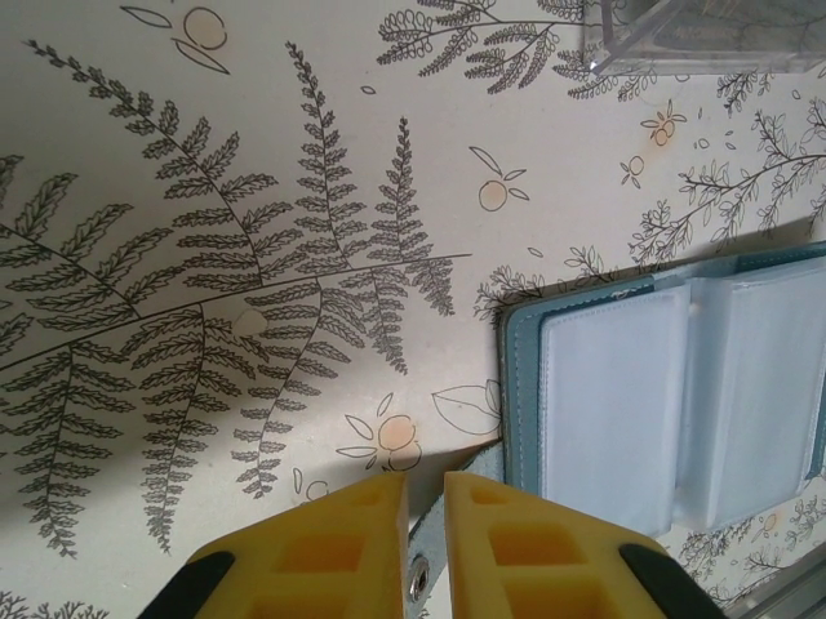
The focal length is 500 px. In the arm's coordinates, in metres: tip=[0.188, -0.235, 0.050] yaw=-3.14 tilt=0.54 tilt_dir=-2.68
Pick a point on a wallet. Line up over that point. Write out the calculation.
Wallet: pixel (664, 405)
Going straight down, the gripper lands at: (355, 419)
Offset right in the image ~ 0.104 m
Offset up in the image ~ -0.015 m (measured in the arm's xy plane; from this camera angle, the point appears above the landing spot)
Image right, in the arm's axes = (cos(yaw), sin(yaw)) = (cos(-3.14), sin(-3.14)) = (-1.000, -0.002)
Image up, in the arm's axes = (-sin(yaw), cos(yaw)) = (0.002, -1.000)
Move = offset right * image right + offset up * image up = 0.104 * (-1.000, -0.002) + (-0.015) * (0.002, -1.000) = (-0.104, 0.015) m
Goal = tip + move = (0.188, -0.235) + (-0.104, 0.015) = (0.084, -0.220) m
Distance to move = sqrt((-0.104)**2 + 0.015**2) = 0.105 m
Lined up to begin with (within 0.02 m)? 0.105 >= 0.02, so no
